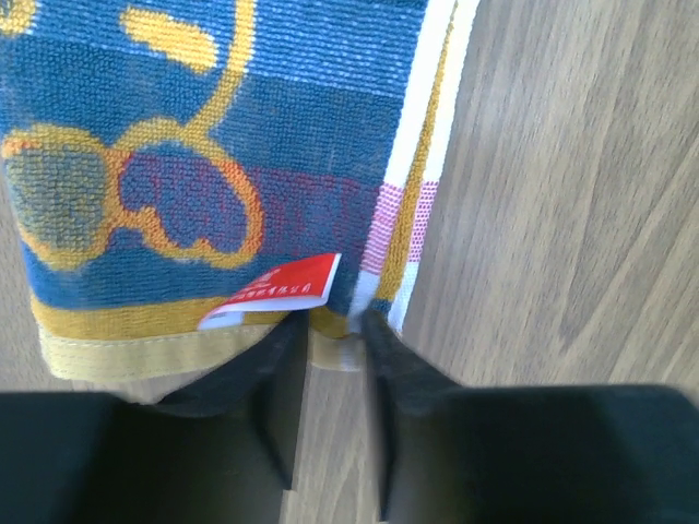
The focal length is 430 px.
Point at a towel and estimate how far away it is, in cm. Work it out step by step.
Pixel: (218, 120)
Opposite edges: (8, 193), (435, 193)
Size in pixels = 435 - 8 = 427 px
Actual size ≈ 12.3 cm
Distance = focal length × actual size / size in pixels = 430 × 12.3 / 427 = 12.4 cm
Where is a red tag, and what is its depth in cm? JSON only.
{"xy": [273, 290], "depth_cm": 13.7}
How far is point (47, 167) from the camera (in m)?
0.116
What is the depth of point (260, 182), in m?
0.133
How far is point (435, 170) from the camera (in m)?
0.133
